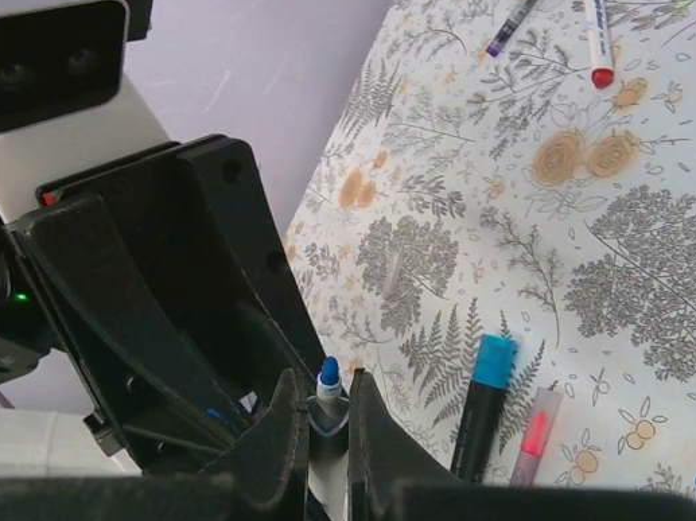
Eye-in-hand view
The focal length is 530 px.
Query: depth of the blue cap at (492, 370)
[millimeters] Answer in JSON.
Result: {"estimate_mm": 339}
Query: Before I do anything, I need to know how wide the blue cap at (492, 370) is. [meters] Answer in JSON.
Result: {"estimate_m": 0.022}
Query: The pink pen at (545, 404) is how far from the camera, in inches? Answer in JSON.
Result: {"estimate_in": 12.2}
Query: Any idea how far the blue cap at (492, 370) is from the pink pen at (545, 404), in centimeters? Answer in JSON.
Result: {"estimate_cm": 4.2}
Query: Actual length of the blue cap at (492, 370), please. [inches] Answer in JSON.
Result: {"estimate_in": 1.3}
